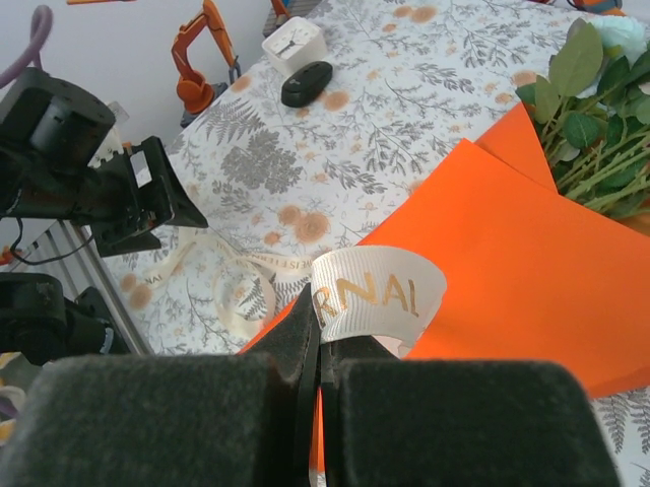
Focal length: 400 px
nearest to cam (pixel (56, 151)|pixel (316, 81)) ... Pixel (56, 151)
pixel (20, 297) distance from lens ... 16.8 inches
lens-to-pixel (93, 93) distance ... 26.0 inches
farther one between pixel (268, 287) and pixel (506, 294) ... Pixel (268, 287)
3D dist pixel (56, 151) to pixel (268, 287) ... 10.2 inches
